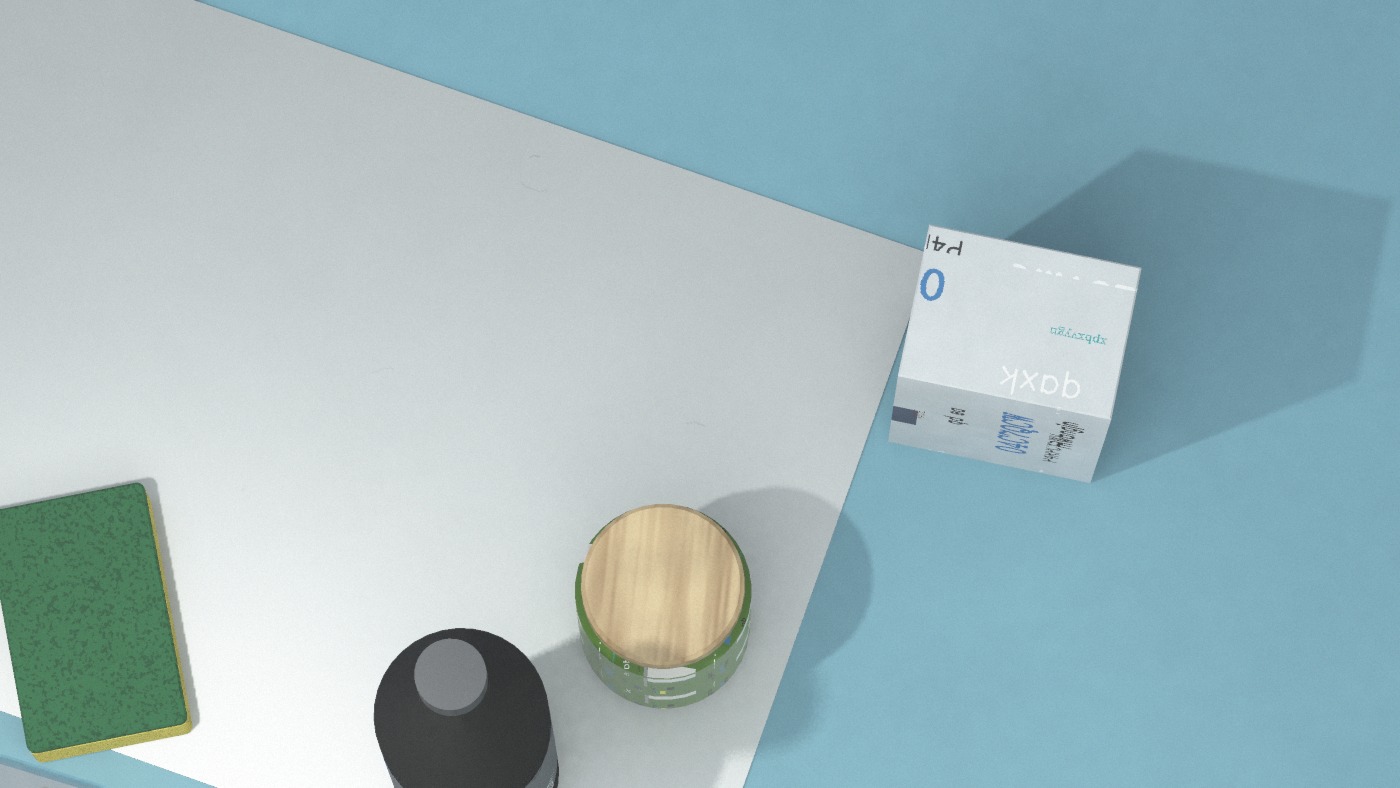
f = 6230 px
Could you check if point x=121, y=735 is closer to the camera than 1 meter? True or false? False.
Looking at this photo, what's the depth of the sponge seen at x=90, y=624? 2.9 meters.
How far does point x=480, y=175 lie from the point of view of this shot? 2.9 meters.
